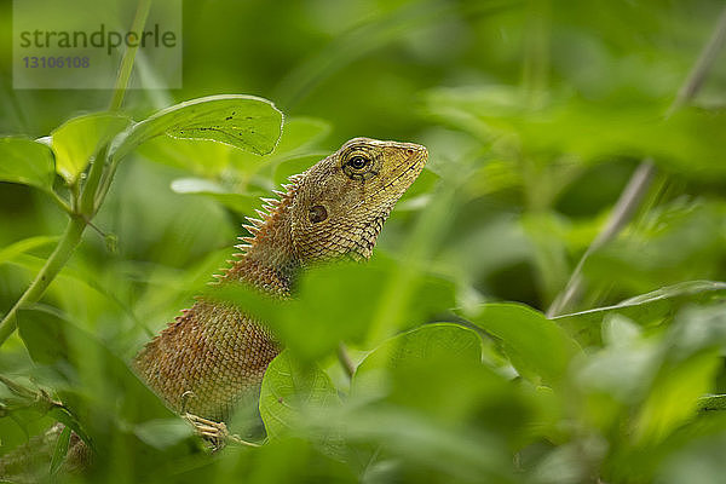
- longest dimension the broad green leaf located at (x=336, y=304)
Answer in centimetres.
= 5.3
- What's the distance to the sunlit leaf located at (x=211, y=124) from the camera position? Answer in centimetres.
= 28.2
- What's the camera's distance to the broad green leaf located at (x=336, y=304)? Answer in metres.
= 0.246
